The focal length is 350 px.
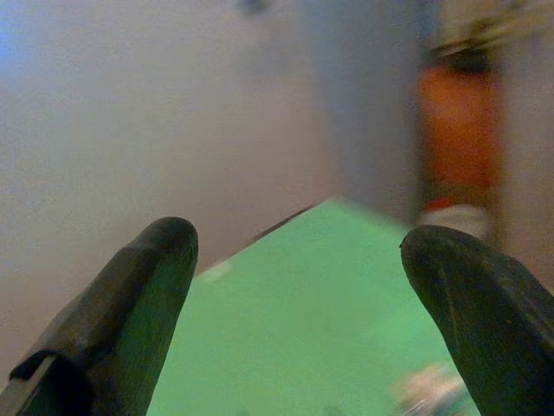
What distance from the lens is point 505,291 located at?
0.06m

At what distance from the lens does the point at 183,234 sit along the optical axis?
9.4cm

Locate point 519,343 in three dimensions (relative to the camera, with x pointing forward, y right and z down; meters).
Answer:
(0.060, 0.042, 0.024)

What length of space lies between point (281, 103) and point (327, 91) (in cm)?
13.5

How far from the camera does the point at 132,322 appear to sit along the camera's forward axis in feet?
0.20

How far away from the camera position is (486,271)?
0.224ft

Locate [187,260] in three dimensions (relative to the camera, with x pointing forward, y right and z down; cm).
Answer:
(9.5, -2.5, 1.5)

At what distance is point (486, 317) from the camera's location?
6.7 centimetres

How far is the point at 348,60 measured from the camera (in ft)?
2.87

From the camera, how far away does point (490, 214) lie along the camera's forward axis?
0.77 metres

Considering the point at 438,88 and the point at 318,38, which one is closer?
the point at 438,88

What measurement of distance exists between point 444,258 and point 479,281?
0.038ft

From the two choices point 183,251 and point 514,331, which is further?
point 183,251

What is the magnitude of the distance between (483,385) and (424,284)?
2.5cm

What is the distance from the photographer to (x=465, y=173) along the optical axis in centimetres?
76.1

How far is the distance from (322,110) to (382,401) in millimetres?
735

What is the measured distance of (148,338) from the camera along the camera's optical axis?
0.226ft

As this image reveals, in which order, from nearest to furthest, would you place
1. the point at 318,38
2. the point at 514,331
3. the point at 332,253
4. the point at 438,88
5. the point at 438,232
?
the point at 514,331 → the point at 438,232 → the point at 332,253 → the point at 438,88 → the point at 318,38

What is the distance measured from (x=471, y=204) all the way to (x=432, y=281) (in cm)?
80.0

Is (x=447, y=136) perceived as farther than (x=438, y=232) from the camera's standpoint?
Yes

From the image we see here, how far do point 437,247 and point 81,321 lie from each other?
0.248 feet

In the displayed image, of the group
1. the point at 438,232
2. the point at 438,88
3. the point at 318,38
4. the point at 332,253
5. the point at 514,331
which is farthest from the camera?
the point at 318,38

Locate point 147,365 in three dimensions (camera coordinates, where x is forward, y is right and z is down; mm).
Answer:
(69, -26, 31)
